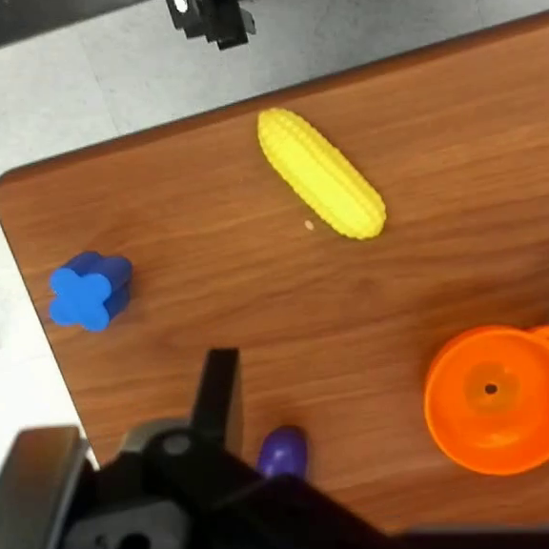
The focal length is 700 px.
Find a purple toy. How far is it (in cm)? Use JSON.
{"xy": [285, 445], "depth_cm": 44.5}
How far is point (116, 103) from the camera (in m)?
1.197
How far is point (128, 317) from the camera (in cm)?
45.4
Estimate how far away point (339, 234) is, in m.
0.422
